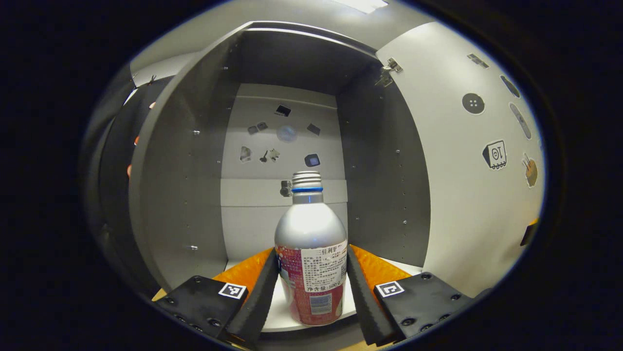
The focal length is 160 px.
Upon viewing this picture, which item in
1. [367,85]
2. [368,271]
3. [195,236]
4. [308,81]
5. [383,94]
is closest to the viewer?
[368,271]

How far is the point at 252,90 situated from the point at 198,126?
0.352 m

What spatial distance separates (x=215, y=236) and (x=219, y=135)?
24.1 cm

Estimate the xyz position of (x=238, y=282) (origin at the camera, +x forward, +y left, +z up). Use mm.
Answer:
(75, 49, -81)

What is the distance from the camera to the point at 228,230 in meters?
0.318

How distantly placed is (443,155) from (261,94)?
20.23 inches

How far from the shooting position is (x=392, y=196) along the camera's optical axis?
0.289 m

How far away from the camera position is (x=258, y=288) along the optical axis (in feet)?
0.233

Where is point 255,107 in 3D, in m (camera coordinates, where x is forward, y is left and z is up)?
(0.406, 0.165, 0.239)

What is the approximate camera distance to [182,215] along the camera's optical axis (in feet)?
0.404

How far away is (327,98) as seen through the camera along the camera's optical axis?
506 millimetres

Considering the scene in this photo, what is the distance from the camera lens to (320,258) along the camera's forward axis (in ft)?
0.318

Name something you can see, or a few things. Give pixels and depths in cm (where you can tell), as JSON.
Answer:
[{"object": "cabinet door", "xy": [467, 195]}, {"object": "white shelf", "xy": [280, 312]}, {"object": "bottle", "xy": [311, 253], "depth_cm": 9.7}]

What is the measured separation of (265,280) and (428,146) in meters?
0.293

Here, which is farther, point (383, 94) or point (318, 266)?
point (383, 94)

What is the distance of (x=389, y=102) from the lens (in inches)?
11.06

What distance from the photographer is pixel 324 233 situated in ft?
0.338

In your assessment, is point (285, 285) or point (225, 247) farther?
point (225, 247)
